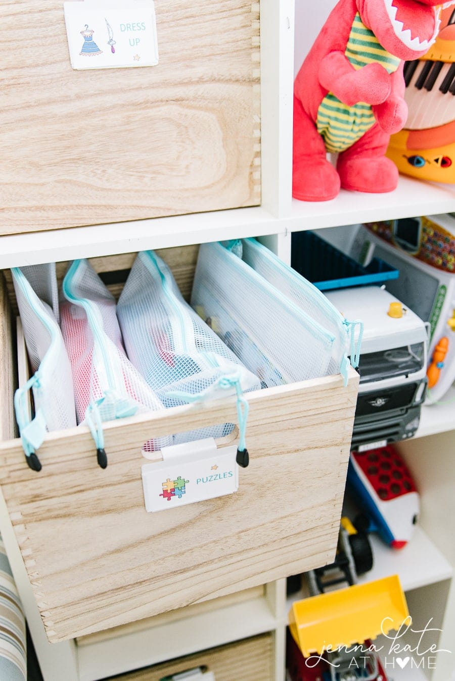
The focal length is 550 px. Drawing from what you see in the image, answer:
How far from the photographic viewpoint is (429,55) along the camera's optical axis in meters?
0.81

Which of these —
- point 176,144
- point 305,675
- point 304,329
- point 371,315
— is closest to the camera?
point 304,329

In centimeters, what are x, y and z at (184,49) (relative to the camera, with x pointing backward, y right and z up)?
(-63, -5, 33)

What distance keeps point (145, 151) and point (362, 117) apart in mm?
315

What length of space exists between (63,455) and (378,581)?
2.47 ft

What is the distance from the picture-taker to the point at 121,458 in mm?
496

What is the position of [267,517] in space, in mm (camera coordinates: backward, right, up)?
(-598, 44, -194)

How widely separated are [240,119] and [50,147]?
0.23 meters

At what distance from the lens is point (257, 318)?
660 mm

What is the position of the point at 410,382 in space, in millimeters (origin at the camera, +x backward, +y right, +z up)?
(-835, 279, -64)

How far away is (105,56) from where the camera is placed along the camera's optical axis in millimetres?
606

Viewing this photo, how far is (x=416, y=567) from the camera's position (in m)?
1.06

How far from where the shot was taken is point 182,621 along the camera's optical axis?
953mm

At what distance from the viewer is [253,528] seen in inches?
23.5

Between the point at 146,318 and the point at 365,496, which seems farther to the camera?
the point at 365,496

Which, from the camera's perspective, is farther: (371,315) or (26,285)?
(371,315)

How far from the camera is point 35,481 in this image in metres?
0.48

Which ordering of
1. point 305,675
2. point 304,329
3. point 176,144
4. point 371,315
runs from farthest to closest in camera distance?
point 305,675
point 371,315
point 176,144
point 304,329

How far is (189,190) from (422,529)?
0.87 metres

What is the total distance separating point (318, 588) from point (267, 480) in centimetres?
57

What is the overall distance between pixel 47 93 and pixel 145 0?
146mm

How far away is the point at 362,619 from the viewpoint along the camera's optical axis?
0.97 meters
